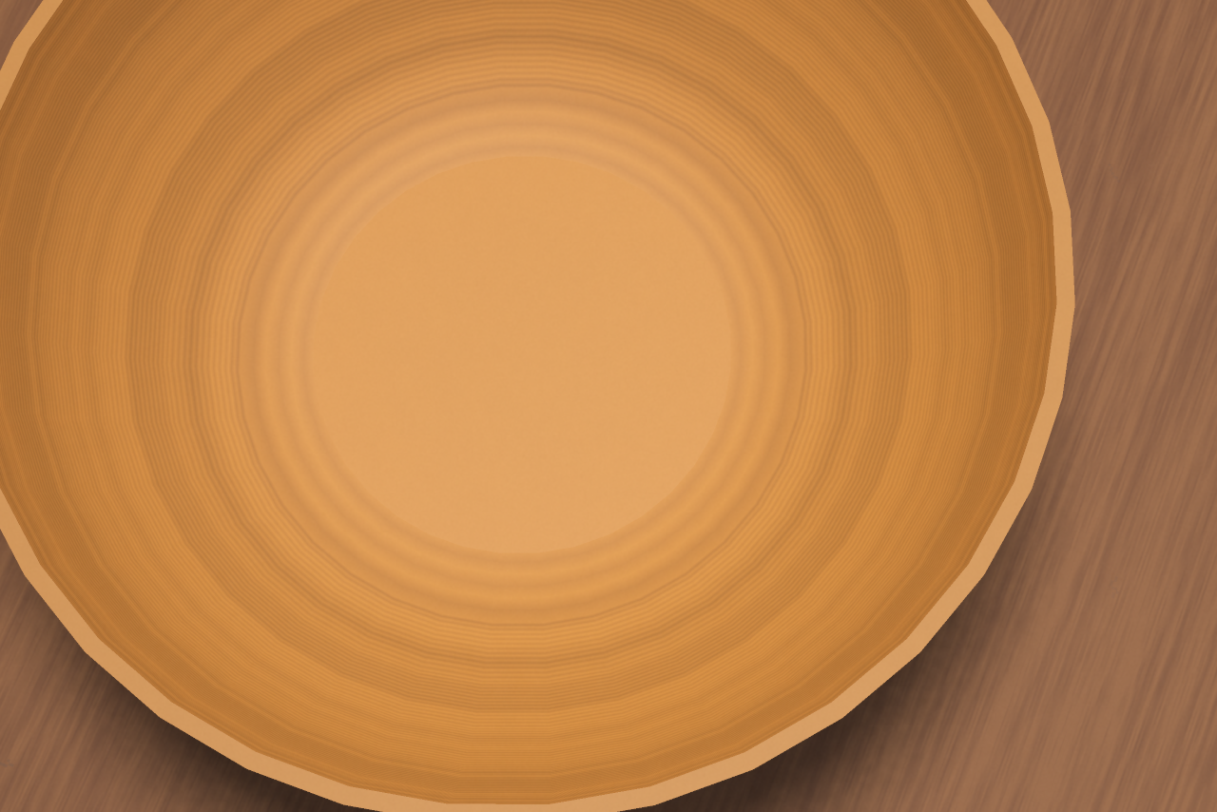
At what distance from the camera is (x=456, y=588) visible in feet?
1.580

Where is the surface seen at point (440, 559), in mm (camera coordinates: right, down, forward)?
(-30, 28, 484)

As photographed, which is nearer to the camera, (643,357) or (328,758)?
(328,758)

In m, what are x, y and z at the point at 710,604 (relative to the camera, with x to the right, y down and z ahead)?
(0.018, 0.035, 0.474)

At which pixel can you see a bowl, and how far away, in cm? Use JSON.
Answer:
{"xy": [519, 372], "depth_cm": 49.4}

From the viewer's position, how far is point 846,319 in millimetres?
489

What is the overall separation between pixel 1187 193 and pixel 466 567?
153 millimetres

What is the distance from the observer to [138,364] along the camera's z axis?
482 mm

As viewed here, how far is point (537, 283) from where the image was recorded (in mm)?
499

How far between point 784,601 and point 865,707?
0.028m

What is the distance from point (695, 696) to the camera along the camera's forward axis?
1.498 feet

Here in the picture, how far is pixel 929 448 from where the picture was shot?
46.7 cm

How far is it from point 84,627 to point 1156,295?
0.206 metres

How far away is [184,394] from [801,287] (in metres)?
0.114

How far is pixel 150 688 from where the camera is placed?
429 millimetres

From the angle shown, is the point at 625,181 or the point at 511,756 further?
the point at 625,181

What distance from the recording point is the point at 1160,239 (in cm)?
50.4

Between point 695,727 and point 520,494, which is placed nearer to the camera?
point 695,727
